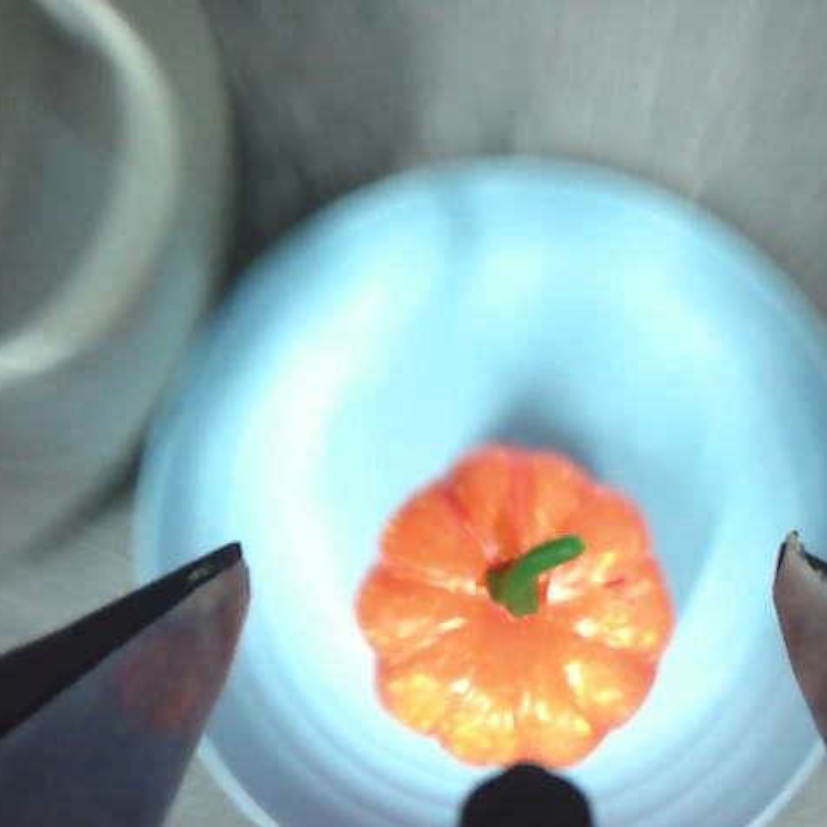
<question>Which one is deeper in the image, the pumpkin at pixel (518, 609) or the plate at pixel (521, 301)?</question>
<answer>plate</answer>
<question>1.3 inches of clearance, enough for the pumpkin at pixel (518, 609)?</question>
<answer>no</answer>
<question>Tell me how far it is between the plate at pixel (521, 301) and the pumpkin at pixel (518, 609). Give it in inches. Leave out the unit.</question>
<answer>4.0</answer>
